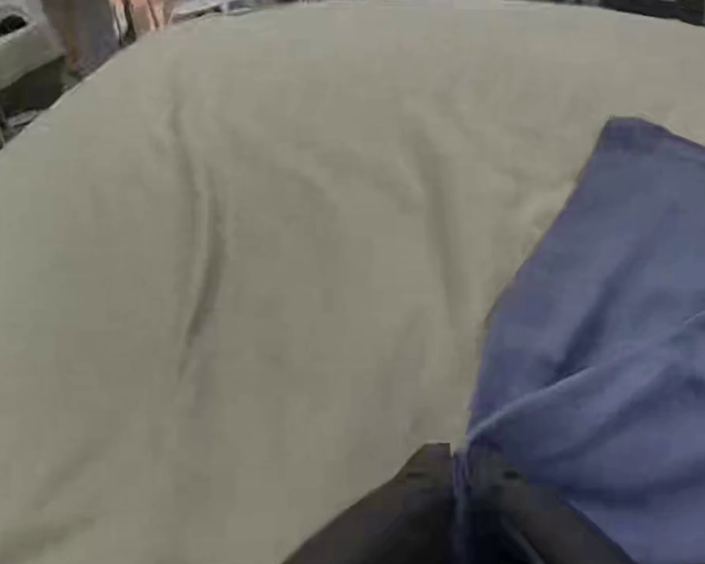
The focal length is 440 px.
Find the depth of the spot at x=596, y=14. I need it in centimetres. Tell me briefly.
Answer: The camera is 74.6 centimetres from the spot at x=596, y=14.
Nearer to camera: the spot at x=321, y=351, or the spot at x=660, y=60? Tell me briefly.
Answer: the spot at x=321, y=351
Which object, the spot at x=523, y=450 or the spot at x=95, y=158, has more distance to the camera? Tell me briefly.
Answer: Farther: the spot at x=95, y=158
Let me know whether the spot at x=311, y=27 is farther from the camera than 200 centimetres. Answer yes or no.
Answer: no
